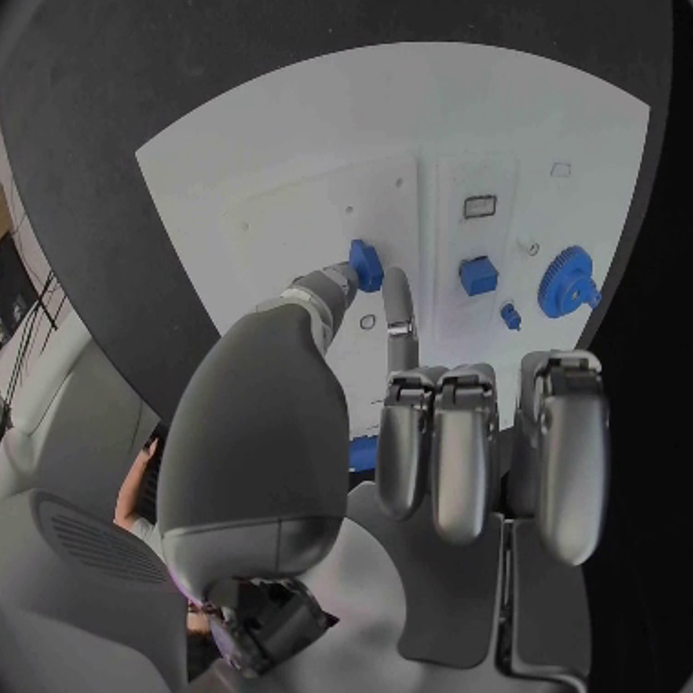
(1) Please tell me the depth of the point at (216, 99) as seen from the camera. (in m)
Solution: Somewhere near 0.100 m.
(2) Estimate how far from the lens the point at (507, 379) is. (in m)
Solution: That's 0.241 m.
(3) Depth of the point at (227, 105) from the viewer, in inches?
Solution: 4.0 in or so.
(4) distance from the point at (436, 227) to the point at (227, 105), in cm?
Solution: It comes to 13.9 cm.
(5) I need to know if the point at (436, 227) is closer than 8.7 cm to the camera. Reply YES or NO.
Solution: NO
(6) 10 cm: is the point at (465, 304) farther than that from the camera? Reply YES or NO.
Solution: YES
